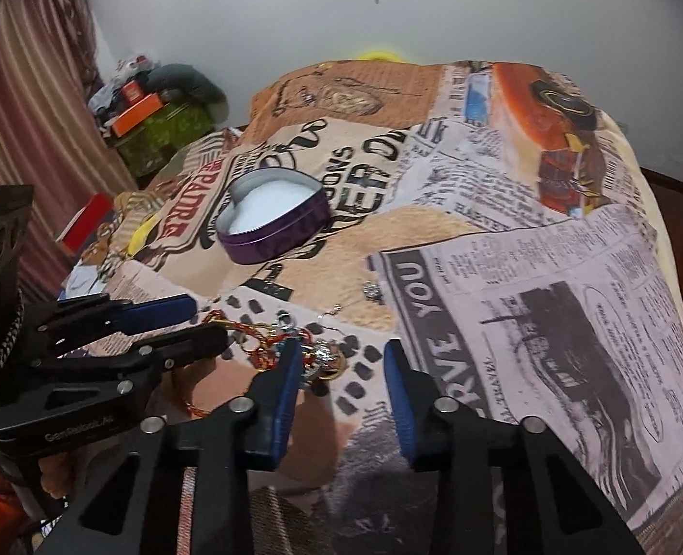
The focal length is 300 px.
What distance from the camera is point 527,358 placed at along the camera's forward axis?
136 millimetres

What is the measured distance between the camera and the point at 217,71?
49.48 inches

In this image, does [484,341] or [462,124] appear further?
[462,124]

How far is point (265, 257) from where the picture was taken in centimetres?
24.6

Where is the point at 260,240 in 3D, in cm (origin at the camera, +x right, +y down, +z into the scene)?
(-6.5, -3.0, 23.4)

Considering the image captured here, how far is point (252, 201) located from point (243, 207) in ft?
0.036

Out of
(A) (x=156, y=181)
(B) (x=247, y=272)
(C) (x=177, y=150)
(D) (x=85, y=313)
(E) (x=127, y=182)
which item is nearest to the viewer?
(D) (x=85, y=313)

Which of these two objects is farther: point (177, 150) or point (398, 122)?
point (177, 150)

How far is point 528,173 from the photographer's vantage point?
305 mm

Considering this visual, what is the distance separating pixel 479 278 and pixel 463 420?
12.9 centimetres

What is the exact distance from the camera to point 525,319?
0.155 m

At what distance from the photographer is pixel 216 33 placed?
41.73 inches

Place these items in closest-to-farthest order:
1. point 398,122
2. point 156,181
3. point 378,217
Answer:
point 378,217 < point 398,122 < point 156,181

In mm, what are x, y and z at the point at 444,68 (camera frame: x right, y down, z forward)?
(249, -500, 556)

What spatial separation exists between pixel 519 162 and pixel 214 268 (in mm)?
378

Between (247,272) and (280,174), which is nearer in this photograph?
(247,272)

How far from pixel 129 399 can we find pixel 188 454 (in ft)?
0.134

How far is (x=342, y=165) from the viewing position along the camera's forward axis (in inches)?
11.78

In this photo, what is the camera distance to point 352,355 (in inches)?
5.69

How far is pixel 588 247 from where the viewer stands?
192 mm

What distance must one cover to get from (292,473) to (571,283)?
0.219m

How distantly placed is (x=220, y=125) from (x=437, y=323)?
1.890m

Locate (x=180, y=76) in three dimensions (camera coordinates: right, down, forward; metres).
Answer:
(-0.831, -1.038, 1.117)
